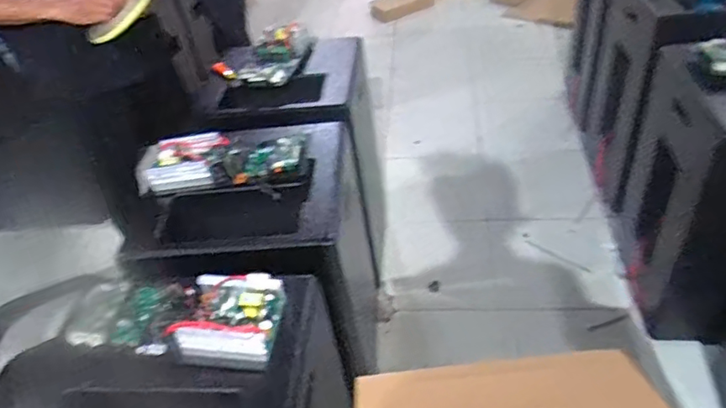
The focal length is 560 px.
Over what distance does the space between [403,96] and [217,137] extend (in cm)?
163.2

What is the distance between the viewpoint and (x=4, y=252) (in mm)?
2117

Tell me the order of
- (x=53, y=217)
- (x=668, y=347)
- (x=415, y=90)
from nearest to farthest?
(x=668, y=347)
(x=53, y=217)
(x=415, y=90)

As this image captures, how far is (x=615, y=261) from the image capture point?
175.3 centimetres

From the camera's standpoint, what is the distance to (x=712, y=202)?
1.310 m

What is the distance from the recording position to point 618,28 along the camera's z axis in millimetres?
1772

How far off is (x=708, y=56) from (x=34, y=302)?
187.9 centimetres

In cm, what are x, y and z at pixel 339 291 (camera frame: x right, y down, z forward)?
(-4.5, 17.1, 108.1)

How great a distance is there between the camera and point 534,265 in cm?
178.7

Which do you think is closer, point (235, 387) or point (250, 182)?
point (235, 387)

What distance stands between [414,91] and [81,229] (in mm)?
1559

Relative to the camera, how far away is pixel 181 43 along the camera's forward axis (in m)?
2.291

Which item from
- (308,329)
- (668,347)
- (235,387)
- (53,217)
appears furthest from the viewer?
(53,217)

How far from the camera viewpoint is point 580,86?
2.156m

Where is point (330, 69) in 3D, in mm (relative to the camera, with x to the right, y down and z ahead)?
(-85, -353, 1454)

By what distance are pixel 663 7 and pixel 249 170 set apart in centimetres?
122.0

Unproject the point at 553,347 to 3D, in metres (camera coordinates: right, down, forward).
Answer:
(0.486, 0.366, 1.419)

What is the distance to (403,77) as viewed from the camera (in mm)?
2654

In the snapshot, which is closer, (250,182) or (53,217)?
(250,182)

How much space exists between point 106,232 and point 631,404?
1.757m

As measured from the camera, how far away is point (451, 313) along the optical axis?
1.587 metres

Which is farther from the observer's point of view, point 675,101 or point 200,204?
point 675,101

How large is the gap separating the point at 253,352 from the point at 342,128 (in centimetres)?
62.8
